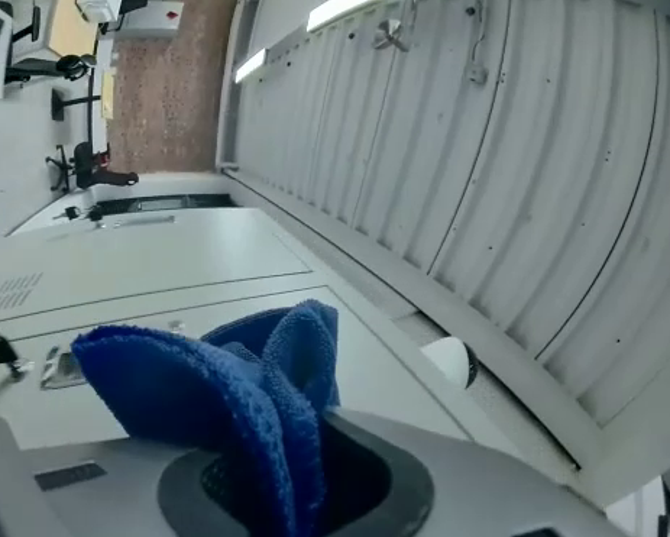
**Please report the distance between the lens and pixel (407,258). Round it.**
Roughly 56 in from the viewpoint.

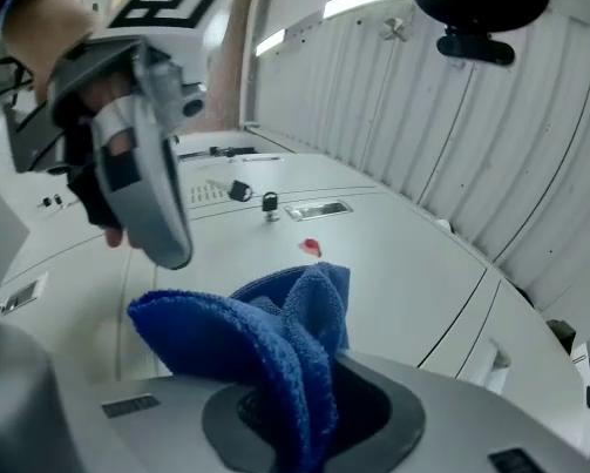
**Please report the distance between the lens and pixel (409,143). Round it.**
Roughly 48 in from the viewpoint.

